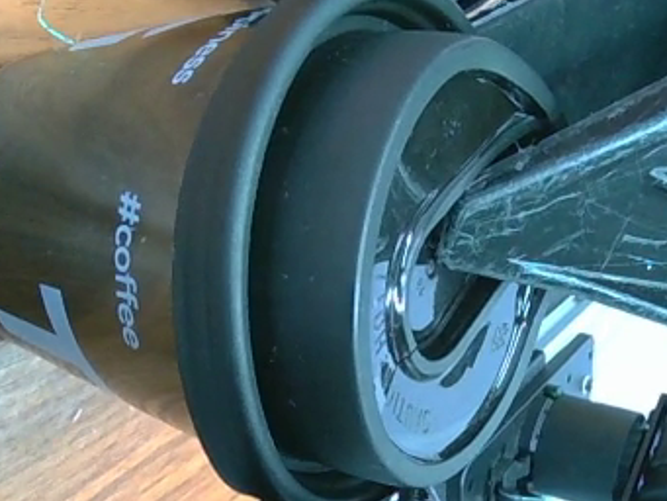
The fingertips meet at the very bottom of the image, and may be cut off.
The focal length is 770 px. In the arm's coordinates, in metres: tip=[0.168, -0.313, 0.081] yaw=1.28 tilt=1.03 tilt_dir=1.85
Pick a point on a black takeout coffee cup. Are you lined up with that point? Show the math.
Black takeout coffee cup: at (69, 224)
Spot straight below the gripper: (86, 393)
Error right in the picture ~ -0.035 m
Error up in the picture ~ 0.053 m
Picture right, in the arm's axes = (cos(yaw), sin(yaw)) = (cos(1.28), sin(1.28)) = (0.287, 0.958)
Picture up, in the arm's axes = (-sin(yaw), cos(yaw)) = (-0.958, 0.287)
Move = error right * picture right + error up * picture up = -0.035 * (0.287, 0.958) + 0.053 * (-0.958, 0.287) = (-0.061, -0.018) m
Goal = tip + move = (0.168, -0.313) + (-0.061, -0.018) = (0.107, -0.331) m
Distance to move = sqrt((-0.061)**2 + (-0.018)**2) = 0.064 m
Lined up (within 0.02 m)? 0.064 >= 0.02, so no
